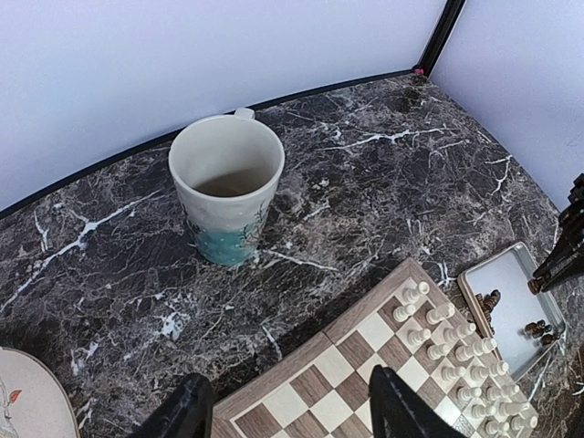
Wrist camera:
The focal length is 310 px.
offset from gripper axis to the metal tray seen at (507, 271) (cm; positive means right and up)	[33.1, -13.8]
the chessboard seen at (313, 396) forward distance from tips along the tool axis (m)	0.103
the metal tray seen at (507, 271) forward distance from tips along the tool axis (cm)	25.8
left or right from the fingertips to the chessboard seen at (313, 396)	right
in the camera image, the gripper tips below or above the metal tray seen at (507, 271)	below
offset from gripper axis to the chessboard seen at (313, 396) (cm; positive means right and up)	[2.3, -15.9]
